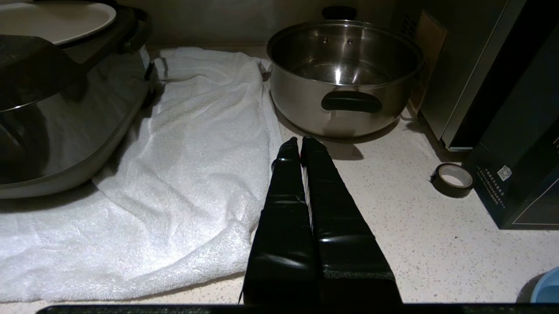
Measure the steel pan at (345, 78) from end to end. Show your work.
Real span ≈ 20.5 cm
Edges: (270, 78), (411, 78)
Apparent span = 411 − 270 = 141 px
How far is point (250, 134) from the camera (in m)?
0.454
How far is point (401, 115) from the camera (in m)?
0.500
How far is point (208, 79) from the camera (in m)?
0.558
